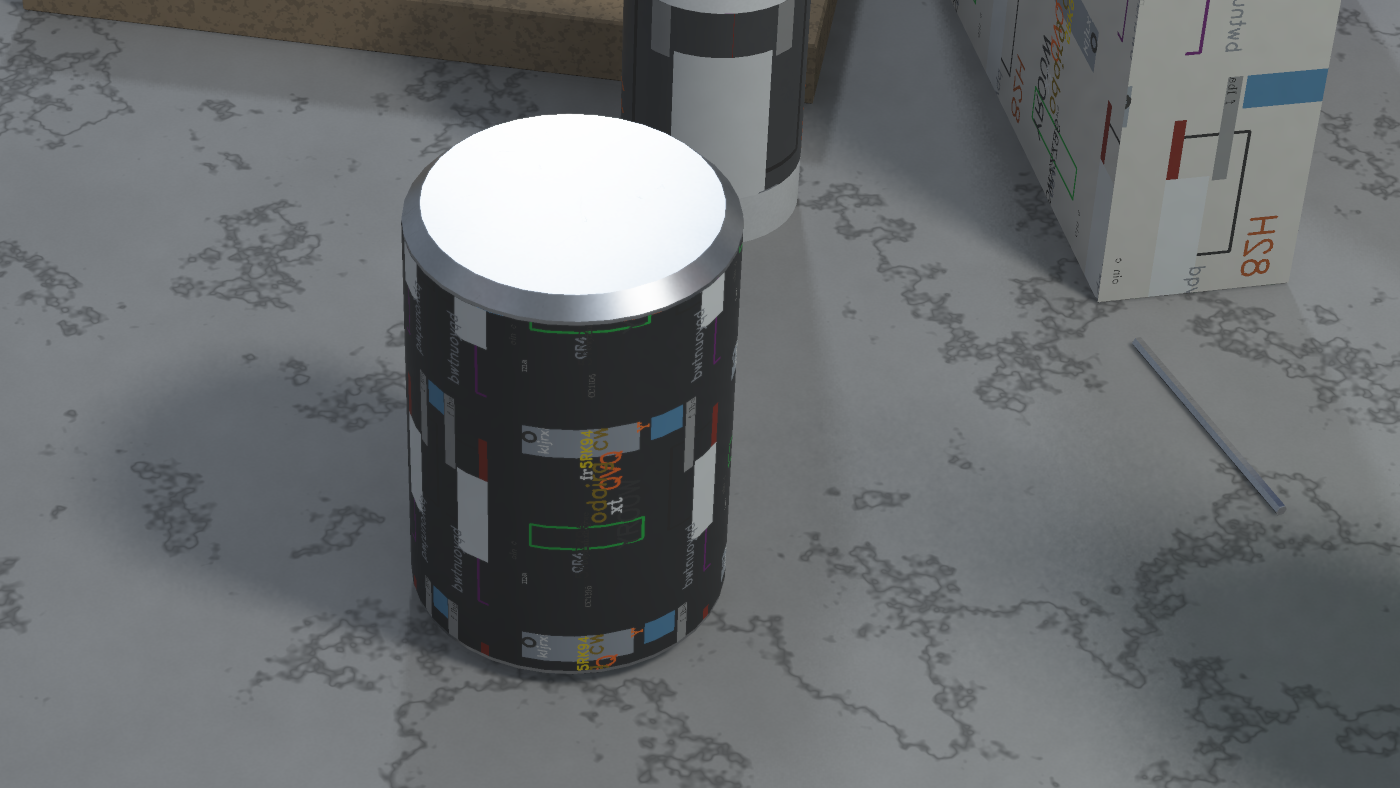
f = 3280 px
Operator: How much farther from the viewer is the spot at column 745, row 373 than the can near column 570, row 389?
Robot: approx. 5.7 inches
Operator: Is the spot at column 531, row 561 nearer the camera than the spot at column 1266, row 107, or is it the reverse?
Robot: the spot at column 531, row 561
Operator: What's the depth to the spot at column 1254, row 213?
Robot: approx. 33.8 inches
